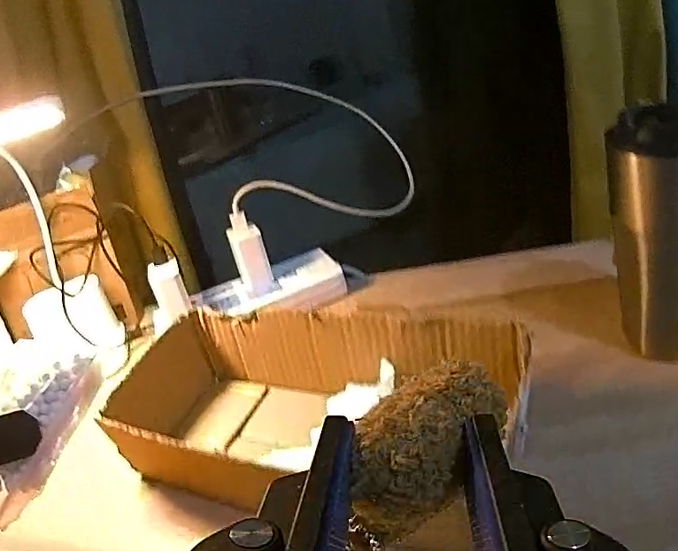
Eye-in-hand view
Q: For this image, determine the depth of the point at (241,3). I need it in inches. Round it. Answer in JSON.
A: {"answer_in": 31}
Q: Estimate how far from the lens the point at (589,221) is. I need it in inches. Round it. Answer in JSON.
A: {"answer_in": 35}
Q: Guess how far the point at (575,514) is from the lens. I need it in inches. Round it. Answer in JSON.
A: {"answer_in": 10}
Q: I want to know how far the point at (99,380) is from the camera. I need it in inches. Round it. Answer in JSON.
A: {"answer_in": 8}
Q: Guess how far the point at (389,194) is from the lens. I need it in inches. Round it. Answer in JSON.
A: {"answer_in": 39}
Q: Tell me the distance from the camera to the point at (155,38). I need it in inches. Round it. Answer in JSON.
A: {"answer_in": 28}
Q: Estimate how far the point at (155,38) lies from the point at (241,3) in the physical scene. I need it in inches. Round it. Answer in JSON.
A: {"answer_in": 6}
Q: How far away from the viewer does the point at (625,542) sit (inches)? Round it. Answer in JSON.
A: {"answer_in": 9}
